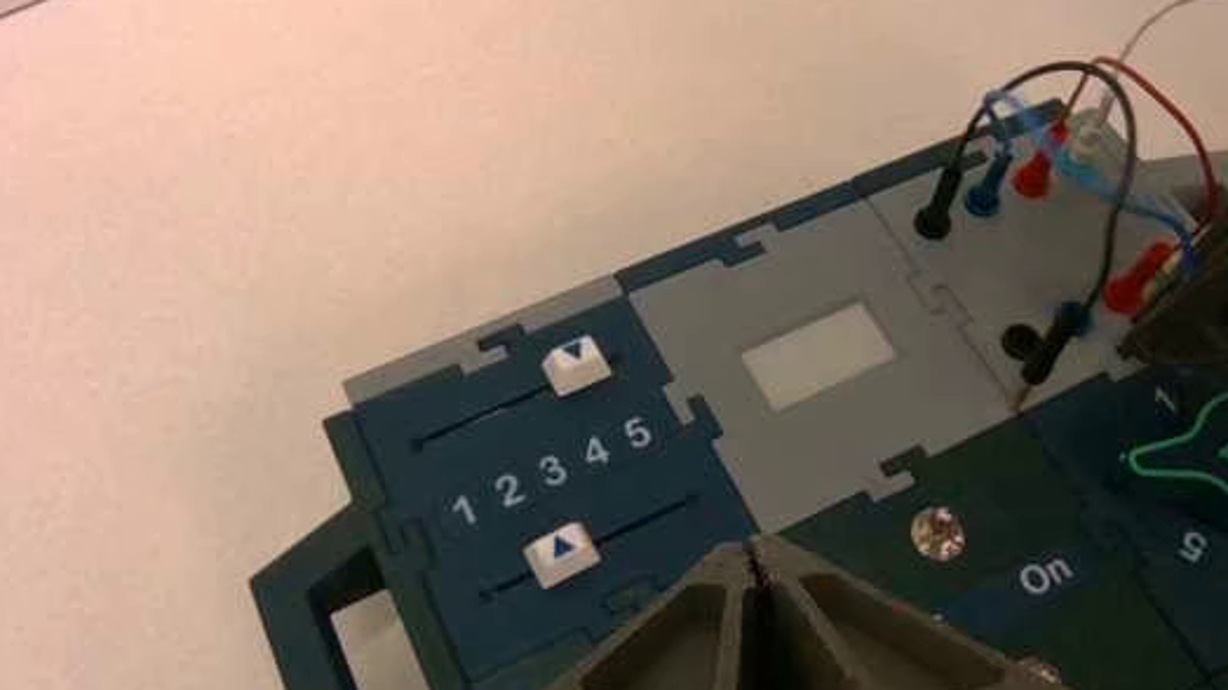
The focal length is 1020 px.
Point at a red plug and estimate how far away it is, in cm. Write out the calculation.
Position in the image: (1123, 294)
Edge pixels: (1115, 311), (1155, 243)
Size in the image = sqrt((1155 - 1115)**2 + (311 - 243)**2) = 79 px
True size ~ 2.8 cm
Depth = focal length * true size / size in the image = 1020 * 2.8 / 79 = 36.2 cm
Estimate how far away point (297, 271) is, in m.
0.457
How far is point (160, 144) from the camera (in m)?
0.485
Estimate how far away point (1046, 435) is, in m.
0.341
